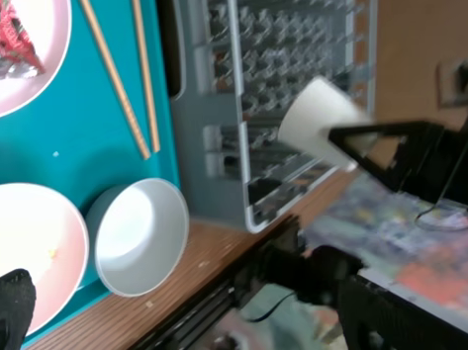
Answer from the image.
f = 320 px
Can you tell if your hand is to the right of the wooden chopstick located at [89, 10]? yes
Assess: does a 100 millimetres forward motion of the gripper leave the fingertips short of the wooden chopstick located at [89, 10]? yes
In this image, which way should the gripper move vertically to get closer to the wooden chopstick located at [89, 10]? Answer up or down. up
